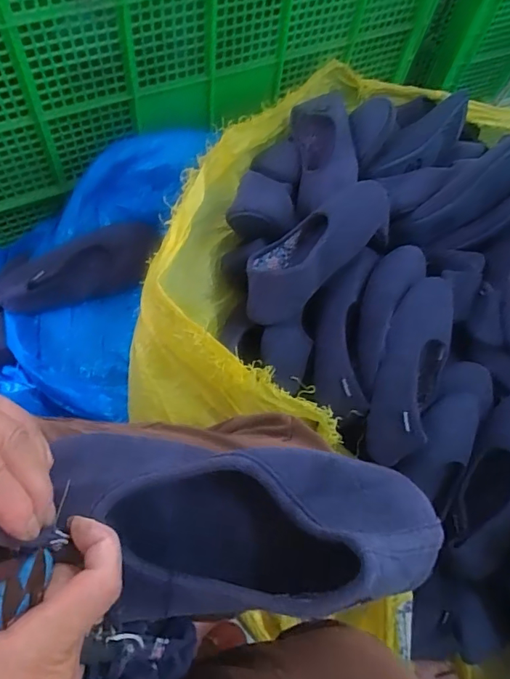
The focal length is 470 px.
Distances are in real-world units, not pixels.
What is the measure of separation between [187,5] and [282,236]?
1.318 ft

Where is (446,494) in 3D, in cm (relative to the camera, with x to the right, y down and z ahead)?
(24.9, 20.1, 62.8)

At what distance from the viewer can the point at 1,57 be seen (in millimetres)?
630

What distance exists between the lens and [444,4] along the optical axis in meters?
1.11

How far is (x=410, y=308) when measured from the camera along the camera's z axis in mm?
629

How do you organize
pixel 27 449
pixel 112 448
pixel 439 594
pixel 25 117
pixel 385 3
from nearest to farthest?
pixel 27 449
pixel 112 448
pixel 439 594
pixel 25 117
pixel 385 3

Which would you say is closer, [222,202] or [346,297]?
[346,297]

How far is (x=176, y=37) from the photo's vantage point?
73.1 cm

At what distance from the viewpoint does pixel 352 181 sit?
679mm

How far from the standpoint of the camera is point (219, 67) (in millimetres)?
814

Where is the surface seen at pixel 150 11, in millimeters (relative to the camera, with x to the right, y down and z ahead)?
(-158, -495, 686)

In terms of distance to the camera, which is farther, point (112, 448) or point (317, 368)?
point (317, 368)

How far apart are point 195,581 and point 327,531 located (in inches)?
2.91

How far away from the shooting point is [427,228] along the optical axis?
28.97 inches

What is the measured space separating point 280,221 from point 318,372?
21.4 cm

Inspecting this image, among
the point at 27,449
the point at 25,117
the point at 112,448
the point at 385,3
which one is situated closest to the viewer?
the point at 27,449

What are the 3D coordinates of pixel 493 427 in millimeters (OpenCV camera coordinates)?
(316, 115, 638)

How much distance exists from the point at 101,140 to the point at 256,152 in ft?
0.92

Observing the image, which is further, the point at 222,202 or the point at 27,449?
the point at 222,202

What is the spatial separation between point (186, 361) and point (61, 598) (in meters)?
0.36

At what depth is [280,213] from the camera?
646 millimetres

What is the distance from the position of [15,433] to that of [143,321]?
0.35 meters

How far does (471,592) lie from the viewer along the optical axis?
64.6 centimetres
